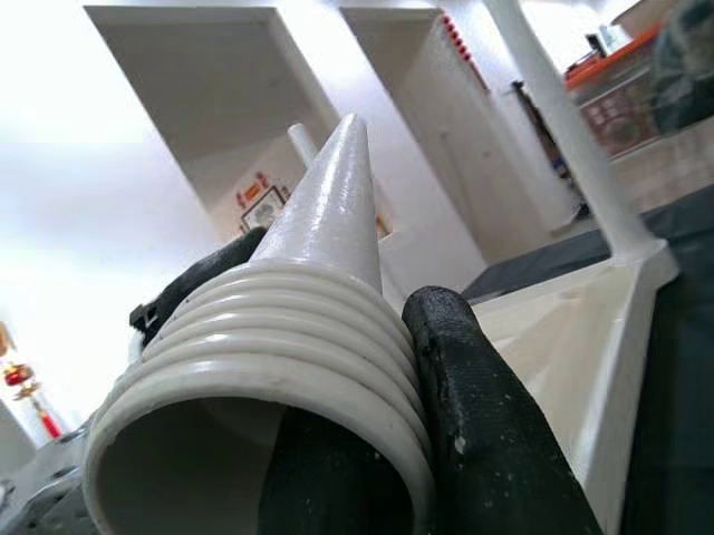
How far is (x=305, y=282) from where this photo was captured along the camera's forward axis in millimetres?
66

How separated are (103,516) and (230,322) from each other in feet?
0.103

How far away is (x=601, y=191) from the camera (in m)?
0.546

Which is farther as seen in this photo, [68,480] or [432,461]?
[68,480]

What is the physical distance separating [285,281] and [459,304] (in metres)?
0.035

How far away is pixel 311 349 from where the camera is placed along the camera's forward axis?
0.187 feet

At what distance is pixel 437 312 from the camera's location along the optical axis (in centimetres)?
7.9

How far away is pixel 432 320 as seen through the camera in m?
0.076

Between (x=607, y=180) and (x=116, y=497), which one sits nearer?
(x=116, y=497)

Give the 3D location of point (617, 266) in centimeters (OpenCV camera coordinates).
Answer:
(31.4, 0.6, 54.2)

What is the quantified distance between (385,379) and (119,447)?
0.038 metres

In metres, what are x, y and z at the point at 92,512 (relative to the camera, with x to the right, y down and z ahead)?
(-0.036, 0.034, 0.061)

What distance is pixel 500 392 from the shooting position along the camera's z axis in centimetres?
6.0

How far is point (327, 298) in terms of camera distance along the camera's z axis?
66 mm

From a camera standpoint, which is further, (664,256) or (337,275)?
(664,256)

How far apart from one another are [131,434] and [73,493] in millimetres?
233

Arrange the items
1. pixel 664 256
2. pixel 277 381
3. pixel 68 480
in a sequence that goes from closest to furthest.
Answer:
pixel 277 381 < pixel 68 480 < pixel 664 256

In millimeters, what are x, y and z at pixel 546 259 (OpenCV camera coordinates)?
(388, -6, 922)

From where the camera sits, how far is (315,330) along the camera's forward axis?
0.060 metres

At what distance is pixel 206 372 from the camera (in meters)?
0.055

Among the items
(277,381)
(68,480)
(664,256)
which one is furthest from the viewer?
(664,256)

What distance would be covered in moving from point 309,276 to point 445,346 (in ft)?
0.076
